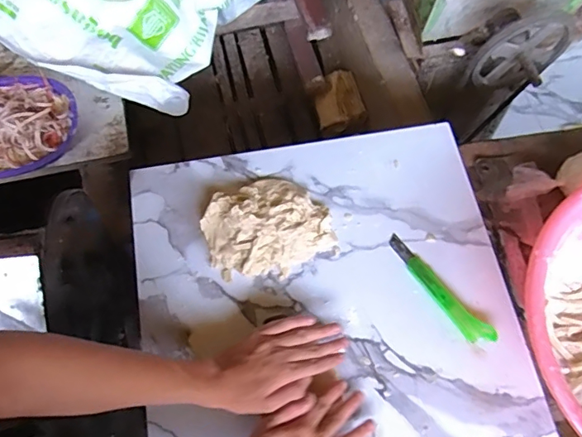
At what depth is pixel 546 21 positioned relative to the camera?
963 mm

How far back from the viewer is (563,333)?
657mm

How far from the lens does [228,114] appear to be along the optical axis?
120.2cm

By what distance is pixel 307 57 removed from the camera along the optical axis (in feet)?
4.082

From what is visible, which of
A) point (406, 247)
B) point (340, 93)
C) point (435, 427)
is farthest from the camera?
point (340, 93)

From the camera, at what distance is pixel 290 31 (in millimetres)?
1235

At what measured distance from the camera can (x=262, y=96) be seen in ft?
4.039

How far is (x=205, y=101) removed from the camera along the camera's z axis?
1.194 meters

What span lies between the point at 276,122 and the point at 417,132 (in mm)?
516

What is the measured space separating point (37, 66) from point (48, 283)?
0.616 meters

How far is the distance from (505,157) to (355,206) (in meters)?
0.252

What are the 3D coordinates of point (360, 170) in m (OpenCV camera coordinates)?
(0.101, -0.070, 0.726)

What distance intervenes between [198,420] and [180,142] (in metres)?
0.695

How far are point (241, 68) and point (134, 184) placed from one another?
65.6cm

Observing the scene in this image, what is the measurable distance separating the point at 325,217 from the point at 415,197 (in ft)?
0.465

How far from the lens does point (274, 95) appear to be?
48.35 inches

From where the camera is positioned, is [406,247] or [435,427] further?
[406,247]

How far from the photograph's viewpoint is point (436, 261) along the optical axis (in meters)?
0.681

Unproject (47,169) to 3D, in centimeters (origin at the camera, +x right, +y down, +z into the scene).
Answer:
(-47.5, -9.5, 92.8)

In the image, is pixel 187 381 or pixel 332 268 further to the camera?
pixel 332 268

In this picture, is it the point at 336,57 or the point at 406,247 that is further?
the point at 336,57

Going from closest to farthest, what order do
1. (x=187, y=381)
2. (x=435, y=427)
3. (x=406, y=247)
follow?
(x=187, y=381), (x=435, y=427), (x=406, y=247)

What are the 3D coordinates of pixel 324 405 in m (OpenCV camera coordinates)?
(0.039, 0.220, 0.569)
